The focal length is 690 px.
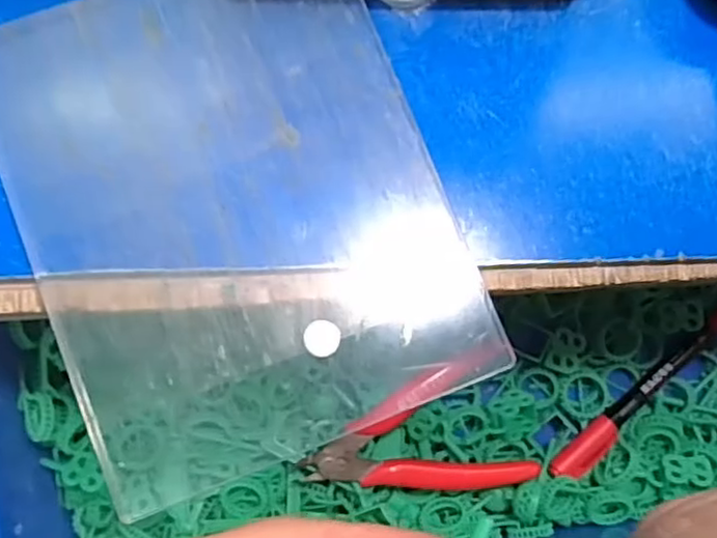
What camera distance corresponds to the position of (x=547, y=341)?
0.36m

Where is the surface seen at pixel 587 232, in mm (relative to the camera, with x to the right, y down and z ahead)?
(79, -12, 237)

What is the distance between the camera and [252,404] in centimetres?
34.0

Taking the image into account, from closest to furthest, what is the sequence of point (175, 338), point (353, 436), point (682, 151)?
1. point (175, 338)
2. point (682, 151)
3. point (353, 436)

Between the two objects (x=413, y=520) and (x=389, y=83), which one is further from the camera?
(x=413, y=520)

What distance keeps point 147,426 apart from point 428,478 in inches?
5.63

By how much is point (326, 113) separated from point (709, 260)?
143 millimetres

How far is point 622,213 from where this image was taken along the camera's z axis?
0.783 feet

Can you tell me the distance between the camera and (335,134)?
239 mm

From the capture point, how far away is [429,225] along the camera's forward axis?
0.764ft

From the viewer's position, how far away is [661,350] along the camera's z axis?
1.197 feet

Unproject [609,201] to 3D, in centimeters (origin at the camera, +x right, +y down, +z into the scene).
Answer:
(8.8, -2.3, 23.9)

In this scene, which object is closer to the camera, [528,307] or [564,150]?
[564,150]

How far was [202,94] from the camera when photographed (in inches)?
9.48

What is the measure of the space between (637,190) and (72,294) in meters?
0.20

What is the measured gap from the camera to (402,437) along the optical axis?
0.36 metres

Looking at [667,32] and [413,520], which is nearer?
[667,32]

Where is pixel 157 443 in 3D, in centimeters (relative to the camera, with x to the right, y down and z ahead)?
(-10.0, 8.7, 33.7)

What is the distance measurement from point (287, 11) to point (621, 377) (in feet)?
0.84

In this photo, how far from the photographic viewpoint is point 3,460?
31.0 cm

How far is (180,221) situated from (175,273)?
0.057 ft

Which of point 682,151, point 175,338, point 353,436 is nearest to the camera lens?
point 175,338

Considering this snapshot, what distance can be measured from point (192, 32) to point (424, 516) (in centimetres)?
25.1
